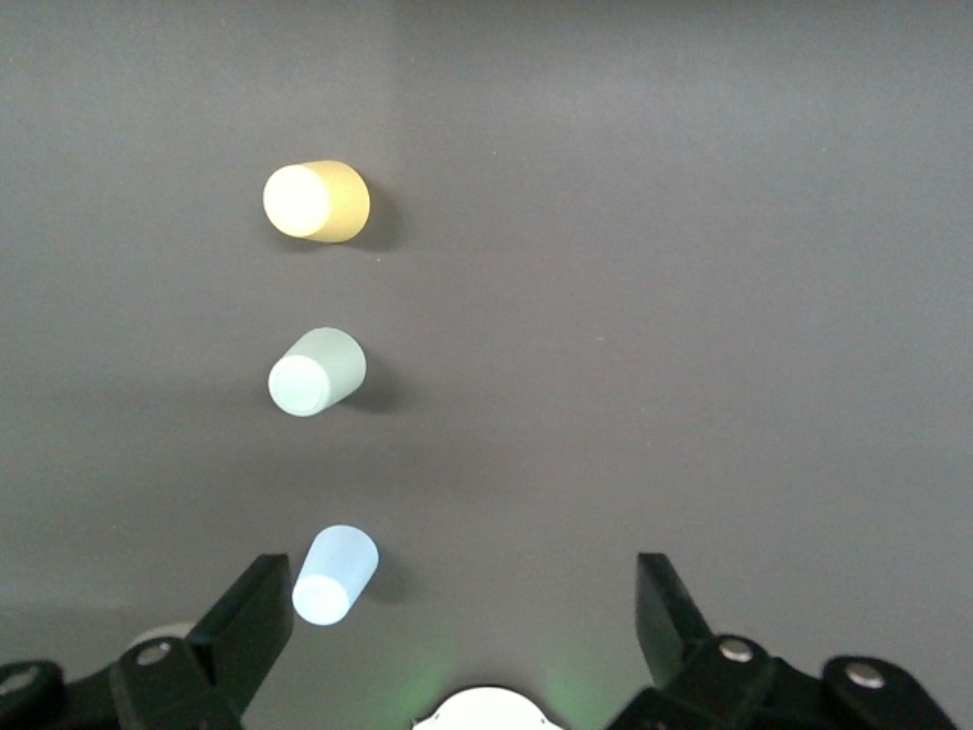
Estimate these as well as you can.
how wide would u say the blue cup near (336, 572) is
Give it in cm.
roughly 6.5 cm

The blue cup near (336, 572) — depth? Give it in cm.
roughly 58.3 cm

